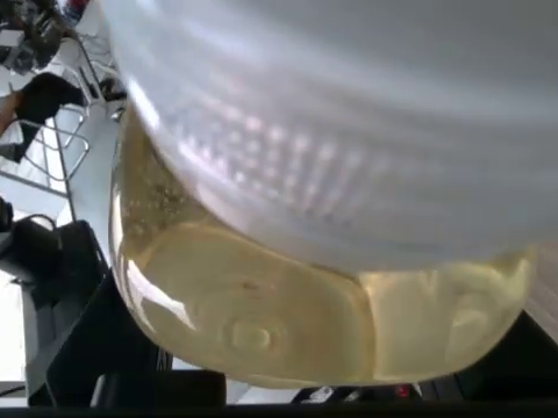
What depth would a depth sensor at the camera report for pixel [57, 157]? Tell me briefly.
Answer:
About 2.71 metres.
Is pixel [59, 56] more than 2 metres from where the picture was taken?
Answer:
no
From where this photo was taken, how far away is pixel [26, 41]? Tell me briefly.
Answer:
1.36 metres, roughly.
